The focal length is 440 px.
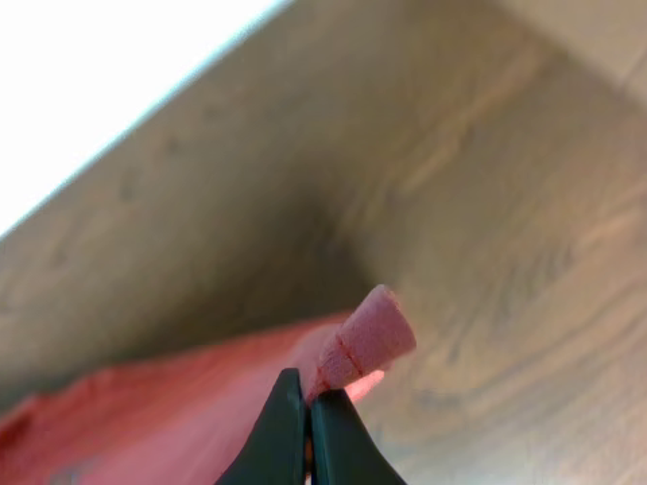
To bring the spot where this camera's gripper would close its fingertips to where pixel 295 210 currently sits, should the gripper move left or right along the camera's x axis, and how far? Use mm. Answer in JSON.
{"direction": "left", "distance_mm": 32}

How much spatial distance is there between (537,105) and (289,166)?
0.310 m

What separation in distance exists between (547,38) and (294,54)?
1.069ft

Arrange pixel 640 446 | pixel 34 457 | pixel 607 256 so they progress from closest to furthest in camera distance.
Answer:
1. pixel 640 446
2. pixel 607 256
3. pixel 34 457

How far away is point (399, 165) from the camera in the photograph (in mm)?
545

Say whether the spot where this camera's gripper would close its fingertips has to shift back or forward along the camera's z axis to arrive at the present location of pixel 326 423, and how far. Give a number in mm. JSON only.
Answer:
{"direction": "back", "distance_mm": 27}

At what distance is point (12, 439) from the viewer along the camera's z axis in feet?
1.787

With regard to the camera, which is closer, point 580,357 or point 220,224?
point 580,357

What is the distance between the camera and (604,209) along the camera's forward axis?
0.486 m

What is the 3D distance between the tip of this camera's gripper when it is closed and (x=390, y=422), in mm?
416

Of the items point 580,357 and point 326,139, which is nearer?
point 580,357

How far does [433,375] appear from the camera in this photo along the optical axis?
18.75 inches

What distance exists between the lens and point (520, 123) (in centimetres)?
52.8

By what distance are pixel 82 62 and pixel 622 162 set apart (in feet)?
2.090

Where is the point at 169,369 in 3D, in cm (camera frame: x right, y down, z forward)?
(-19.1, 15.7, 53.1)

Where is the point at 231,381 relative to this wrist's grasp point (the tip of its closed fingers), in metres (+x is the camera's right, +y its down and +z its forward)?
(-0.102, 0.126, 0.405)

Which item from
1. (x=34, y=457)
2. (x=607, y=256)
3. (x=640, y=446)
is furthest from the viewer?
(x=34, y=457)

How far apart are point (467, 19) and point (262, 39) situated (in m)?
0.284

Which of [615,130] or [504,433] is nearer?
[504,433]

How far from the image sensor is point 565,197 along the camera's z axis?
0.497 meters

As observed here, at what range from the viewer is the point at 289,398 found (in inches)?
3.00

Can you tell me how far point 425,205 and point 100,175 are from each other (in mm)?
465

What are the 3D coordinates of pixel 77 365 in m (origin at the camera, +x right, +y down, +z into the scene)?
(-0.324, 0.162, 0.559)

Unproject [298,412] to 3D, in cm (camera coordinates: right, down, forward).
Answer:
(-0.4, 2.8, 7.2)

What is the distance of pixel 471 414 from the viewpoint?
0.460m

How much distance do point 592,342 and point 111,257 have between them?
588 millimetres

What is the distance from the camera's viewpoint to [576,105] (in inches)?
20.47
